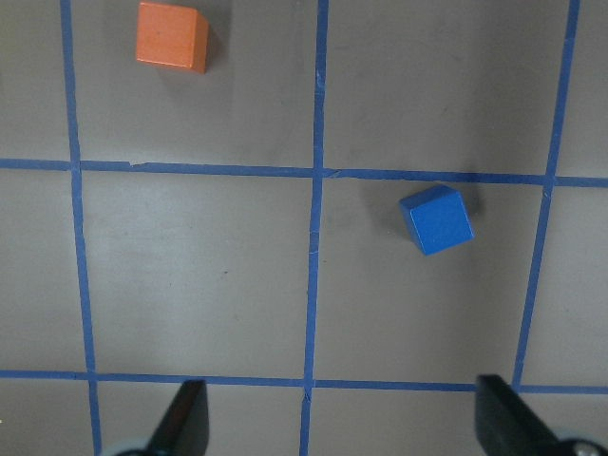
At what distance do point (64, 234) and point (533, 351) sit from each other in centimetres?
52.6

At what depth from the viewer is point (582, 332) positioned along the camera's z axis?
19.20 inches

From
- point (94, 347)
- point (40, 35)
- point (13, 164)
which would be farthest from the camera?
point (94, 347)

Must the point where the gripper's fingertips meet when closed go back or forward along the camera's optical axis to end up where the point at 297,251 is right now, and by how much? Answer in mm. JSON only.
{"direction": "forward", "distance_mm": 307}

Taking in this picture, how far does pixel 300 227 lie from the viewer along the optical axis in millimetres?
461

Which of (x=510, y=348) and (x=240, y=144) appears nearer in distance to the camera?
(x=240, y=144)

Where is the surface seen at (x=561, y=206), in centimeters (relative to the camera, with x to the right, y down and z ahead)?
(26.5, -2.2, 45.6)

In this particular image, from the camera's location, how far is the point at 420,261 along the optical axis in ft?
1.54

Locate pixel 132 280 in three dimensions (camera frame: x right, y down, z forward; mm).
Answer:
(-186, 57, 474)

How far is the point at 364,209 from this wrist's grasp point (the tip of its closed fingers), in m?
0.31

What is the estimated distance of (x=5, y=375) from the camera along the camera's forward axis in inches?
19.66

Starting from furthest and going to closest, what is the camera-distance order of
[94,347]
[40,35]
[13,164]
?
[94,347], [13,164], [40,35]

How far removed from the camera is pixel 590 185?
45.2 centimetres

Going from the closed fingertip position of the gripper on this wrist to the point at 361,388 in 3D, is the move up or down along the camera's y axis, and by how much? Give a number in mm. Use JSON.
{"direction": "down", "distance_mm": 125}

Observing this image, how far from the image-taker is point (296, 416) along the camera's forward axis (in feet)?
1.68

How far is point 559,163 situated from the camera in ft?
1.47

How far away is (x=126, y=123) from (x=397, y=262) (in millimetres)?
310

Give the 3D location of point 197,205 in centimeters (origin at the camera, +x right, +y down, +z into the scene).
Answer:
(-11.2, -2.3, 45.6)

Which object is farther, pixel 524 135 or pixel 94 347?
pixel 94 347

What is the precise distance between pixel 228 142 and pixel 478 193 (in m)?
0.26

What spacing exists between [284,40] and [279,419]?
0.41 metres

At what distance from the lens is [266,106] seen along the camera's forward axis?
434mm

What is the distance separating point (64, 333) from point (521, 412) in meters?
0.50

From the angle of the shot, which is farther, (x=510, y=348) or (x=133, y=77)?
(x=510, y=348)

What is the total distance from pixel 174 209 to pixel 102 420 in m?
0.27

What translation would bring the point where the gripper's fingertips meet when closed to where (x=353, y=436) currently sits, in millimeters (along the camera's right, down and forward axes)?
(44, 187, 357)

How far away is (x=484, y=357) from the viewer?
1.623 ft
